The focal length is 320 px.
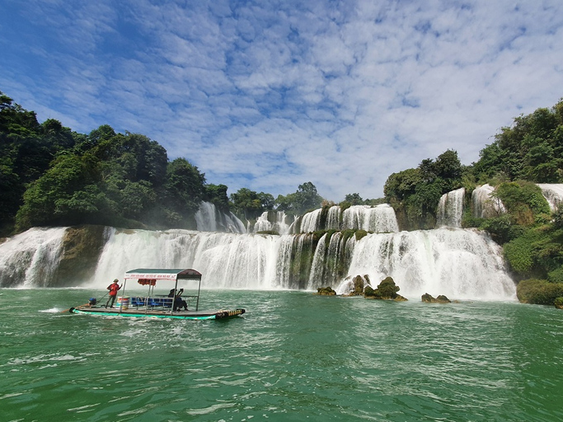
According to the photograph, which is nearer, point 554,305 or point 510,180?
point 554,305

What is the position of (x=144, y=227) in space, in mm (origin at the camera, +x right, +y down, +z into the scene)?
(-16198, 1912, 36915)

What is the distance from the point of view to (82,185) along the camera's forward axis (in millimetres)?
32509

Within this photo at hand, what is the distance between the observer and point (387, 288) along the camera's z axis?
19.4m

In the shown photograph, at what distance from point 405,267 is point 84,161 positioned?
33.9 m

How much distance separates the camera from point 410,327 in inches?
441

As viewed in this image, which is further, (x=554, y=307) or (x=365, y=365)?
(x=554, y=307)

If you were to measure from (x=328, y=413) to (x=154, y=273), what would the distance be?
9846 millimetres

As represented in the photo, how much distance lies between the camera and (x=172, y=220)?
43084 millimetres

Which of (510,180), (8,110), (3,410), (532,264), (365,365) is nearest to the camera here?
(3,410)

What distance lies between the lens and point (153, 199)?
128ft

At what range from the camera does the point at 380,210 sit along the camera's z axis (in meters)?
33.0

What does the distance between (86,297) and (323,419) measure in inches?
762

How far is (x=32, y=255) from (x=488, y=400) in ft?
106

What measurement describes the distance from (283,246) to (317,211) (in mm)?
9461

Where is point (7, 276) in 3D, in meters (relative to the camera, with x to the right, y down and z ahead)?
(-22.41, 5.37, 25.18)

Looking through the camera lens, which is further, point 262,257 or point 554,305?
point 262,257

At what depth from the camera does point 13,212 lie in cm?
3160

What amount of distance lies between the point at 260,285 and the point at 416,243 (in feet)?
42.8

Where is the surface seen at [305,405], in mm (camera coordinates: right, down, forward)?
(378, 3114, 5093)

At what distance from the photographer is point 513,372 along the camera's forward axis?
6.86m

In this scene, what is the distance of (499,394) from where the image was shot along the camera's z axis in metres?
5.73

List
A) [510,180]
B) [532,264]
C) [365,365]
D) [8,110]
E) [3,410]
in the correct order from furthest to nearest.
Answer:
[8,110] → [510,180] → [532,264] → [365,365] → [3,410]
